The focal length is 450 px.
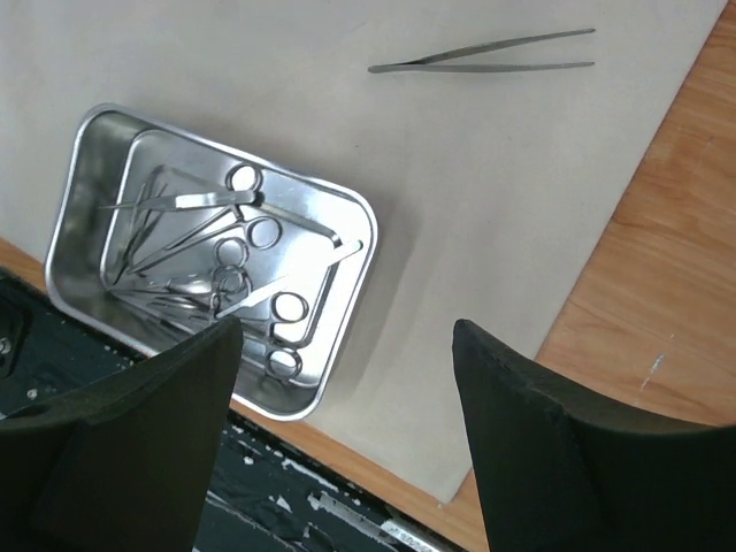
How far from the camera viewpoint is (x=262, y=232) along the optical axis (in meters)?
0.337

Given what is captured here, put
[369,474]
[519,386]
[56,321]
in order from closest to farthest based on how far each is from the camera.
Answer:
[519,386] < [369,474] < [56,321]

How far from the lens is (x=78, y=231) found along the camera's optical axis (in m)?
0.351

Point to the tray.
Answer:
(359, 219)

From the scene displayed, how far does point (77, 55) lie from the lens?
370 millimetres

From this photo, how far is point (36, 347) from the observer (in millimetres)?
407

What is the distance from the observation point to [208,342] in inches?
4.77

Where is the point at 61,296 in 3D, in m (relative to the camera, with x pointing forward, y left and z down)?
(0.337, 0.231, 0.017)

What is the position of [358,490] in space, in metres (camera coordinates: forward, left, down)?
(0.336, 0.005, 0.164)

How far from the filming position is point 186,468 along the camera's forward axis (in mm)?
106

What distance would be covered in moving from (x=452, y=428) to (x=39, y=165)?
1.341ft

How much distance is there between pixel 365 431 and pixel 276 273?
0.439 feet

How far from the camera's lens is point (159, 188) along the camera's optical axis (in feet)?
1.176

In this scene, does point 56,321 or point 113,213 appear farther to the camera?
point 56,321

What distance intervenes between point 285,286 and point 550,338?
0.615ft

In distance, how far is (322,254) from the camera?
32.5cm

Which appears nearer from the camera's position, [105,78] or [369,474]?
[369,474]

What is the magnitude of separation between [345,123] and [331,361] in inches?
6.46
